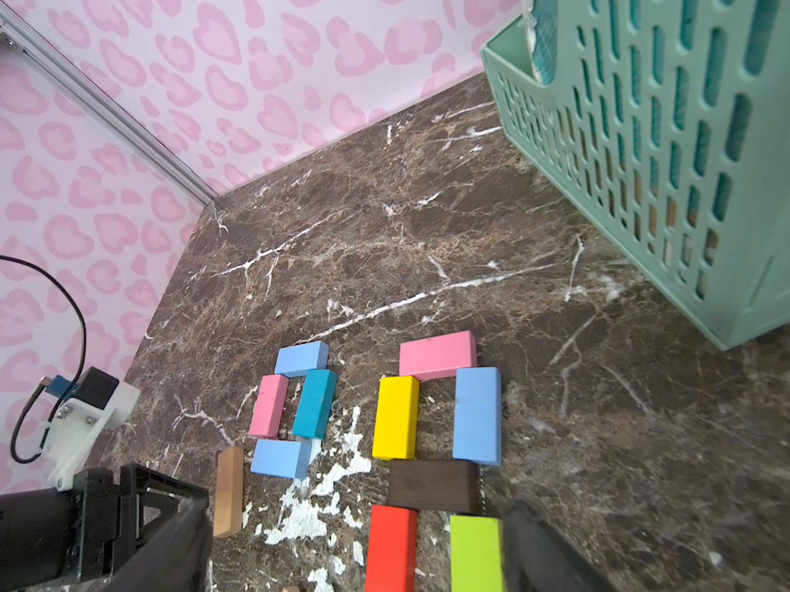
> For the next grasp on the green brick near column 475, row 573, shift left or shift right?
Right
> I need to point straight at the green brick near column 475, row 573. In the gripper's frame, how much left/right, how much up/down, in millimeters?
Right: 71 mm; down: 130 mm
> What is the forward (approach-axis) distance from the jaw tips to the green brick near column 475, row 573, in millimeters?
~63 mm
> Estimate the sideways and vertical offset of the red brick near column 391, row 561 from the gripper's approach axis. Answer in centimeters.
Right: 2.5 cm; down: 15.3 cm
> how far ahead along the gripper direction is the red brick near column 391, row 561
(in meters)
~0.083 m
